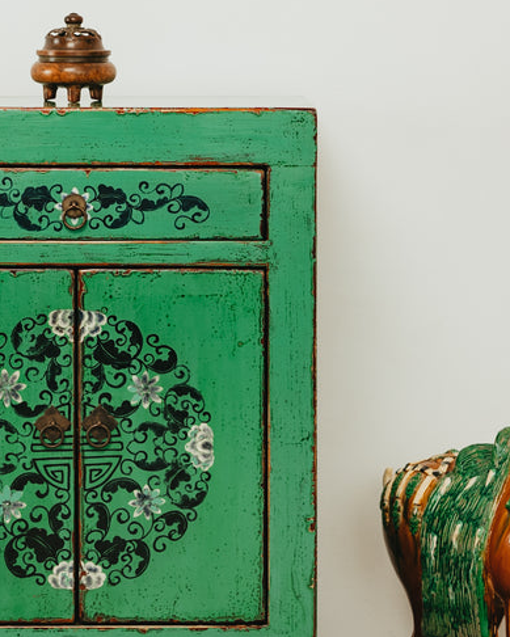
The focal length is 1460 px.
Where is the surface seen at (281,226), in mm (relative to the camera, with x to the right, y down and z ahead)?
(48, -171, 2713)

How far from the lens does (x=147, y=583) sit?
8.96 ft

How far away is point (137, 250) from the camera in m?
2.71

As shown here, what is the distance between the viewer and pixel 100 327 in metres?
2.71

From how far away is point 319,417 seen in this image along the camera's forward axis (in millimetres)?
3291

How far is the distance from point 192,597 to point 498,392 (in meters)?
0.95

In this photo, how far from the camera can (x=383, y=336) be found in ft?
10.8

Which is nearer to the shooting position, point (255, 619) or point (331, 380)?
point (255, 619)

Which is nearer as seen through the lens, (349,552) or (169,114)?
(169,114)

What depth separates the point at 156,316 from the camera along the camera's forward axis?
2.72 m

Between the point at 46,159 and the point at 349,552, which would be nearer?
the point at 46,159

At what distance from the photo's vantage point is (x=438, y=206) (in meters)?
3.29

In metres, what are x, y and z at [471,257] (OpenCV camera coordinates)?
(0.48, -0.14, 3.29)

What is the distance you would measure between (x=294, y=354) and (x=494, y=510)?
0.49 metres

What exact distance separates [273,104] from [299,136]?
1.88ft

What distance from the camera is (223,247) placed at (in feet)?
8.91

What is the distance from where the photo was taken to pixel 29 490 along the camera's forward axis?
2715mm

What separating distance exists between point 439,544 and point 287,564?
1.13 ft

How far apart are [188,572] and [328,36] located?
1262 mm

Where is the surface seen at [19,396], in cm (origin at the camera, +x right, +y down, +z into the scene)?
(-44, 15, 271)

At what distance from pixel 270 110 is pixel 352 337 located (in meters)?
0.75
